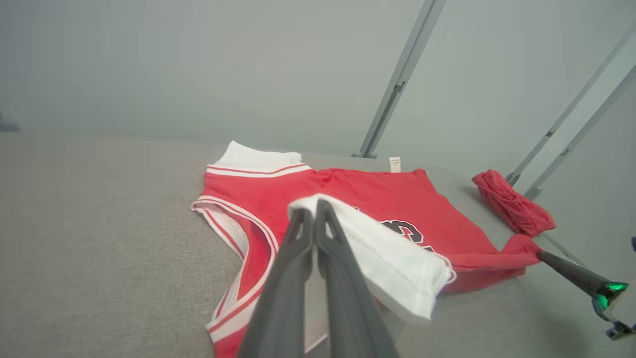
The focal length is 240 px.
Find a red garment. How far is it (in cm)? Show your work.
Position in the image: (524, 215)
Edge pixels: (501, 217), (520, 194)
Apparent size = sqrt((520 - 501)^2 + (217 - 194)^2) = 30 px
Actual size ≈ 5.5 cm
Distance from the camera = focal length * actual size / apparent size = 240 * 5.5 / 30 = 44.0 cm
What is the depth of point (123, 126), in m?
0.567
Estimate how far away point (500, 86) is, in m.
0.902
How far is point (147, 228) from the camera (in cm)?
23.3
